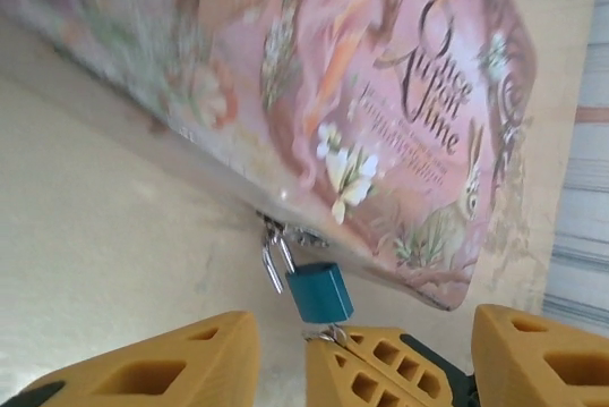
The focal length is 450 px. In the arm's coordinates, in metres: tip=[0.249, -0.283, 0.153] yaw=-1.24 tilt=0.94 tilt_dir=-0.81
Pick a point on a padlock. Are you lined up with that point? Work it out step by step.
Padlock: at (318, 289)
Where the gripper would land if lowered straight down: (102, 229)
Error right in the picture ≈ 0.056 m
Error up in the picture ≈ -0.025 m
Picture right, in the arm's axes = (cos(yaw), sin(yaw)) = (cos(-1.24), sin(-1.24)) = (0.325, -0.946)
Picture up, in the arm's axes = (-sin(yaw), cos(yaw)) = (0.946, 0.325)
Move = error right * picture right + error up * picture up = 0.056 * (0.325, -0.946) + (-0.025) * (0.946, 0.325) = (-0.005, -0.061) m
Goal = tip + move = (0.249, -0.283) + (-0.005, -0.061) = (0.244, -0.344) m
Distance to move = sqrt((-0.005)^2 + (-0.061)^2) = 0.061 m
Lined up (within 0.02 m)? 0.061 >= 0.02, so no
